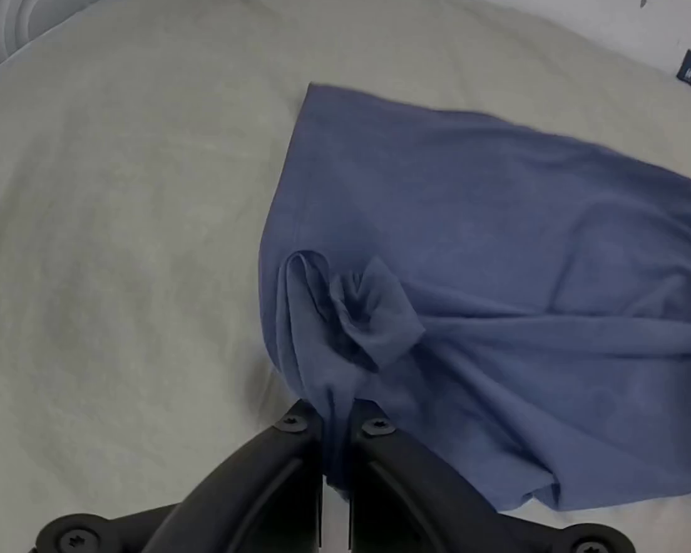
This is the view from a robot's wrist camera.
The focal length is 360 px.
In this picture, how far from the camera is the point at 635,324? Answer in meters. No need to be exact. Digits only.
0.19
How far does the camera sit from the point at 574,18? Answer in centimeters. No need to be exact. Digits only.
67
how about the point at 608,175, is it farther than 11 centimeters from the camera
Yes
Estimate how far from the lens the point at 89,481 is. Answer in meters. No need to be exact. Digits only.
0.13
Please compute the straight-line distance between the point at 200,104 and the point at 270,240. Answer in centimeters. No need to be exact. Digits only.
17
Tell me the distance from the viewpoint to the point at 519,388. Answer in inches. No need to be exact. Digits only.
7
